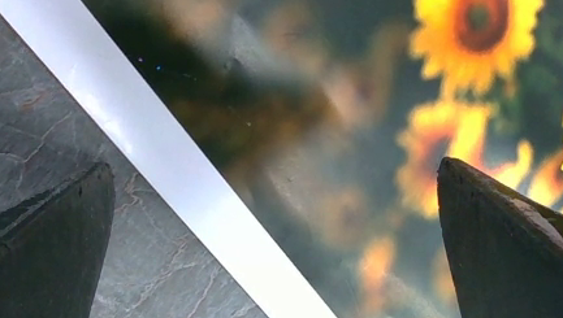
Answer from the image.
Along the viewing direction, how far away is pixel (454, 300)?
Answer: about 21.8 cm
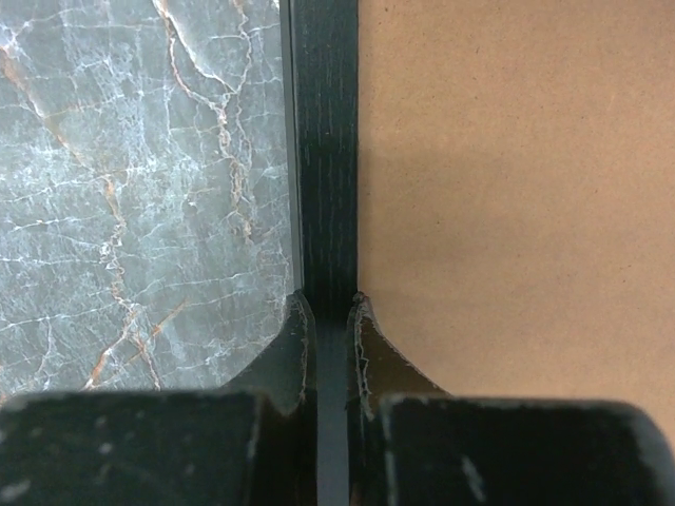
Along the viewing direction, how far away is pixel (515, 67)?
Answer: about 14.4 cm
